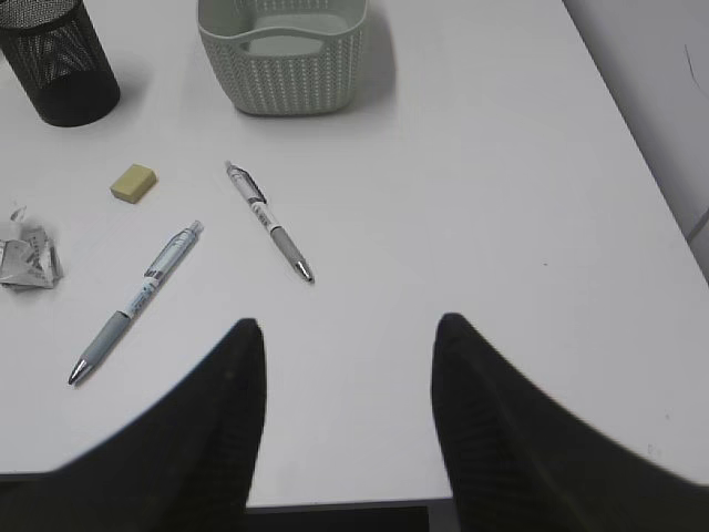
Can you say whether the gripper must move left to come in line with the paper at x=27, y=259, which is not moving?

yep

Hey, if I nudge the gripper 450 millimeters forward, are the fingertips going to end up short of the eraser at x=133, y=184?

nope

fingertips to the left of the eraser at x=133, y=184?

nope

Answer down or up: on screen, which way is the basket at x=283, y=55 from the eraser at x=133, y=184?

up

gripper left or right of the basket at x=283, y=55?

right

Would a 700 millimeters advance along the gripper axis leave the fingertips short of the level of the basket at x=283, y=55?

nope

